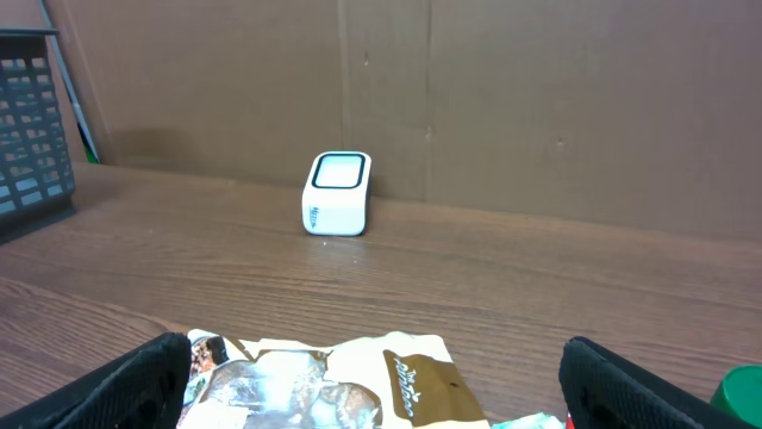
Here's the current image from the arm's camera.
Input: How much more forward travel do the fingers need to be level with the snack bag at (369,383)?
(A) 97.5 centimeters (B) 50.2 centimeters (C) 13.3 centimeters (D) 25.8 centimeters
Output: C
